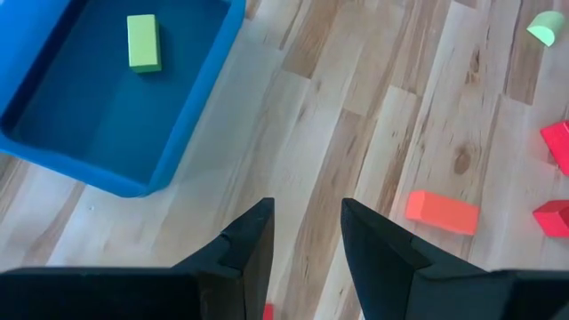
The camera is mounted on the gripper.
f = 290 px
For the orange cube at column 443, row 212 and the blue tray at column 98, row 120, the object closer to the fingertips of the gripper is the orange cube.
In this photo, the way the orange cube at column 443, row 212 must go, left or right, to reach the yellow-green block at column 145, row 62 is left.
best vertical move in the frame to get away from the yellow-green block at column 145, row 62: down
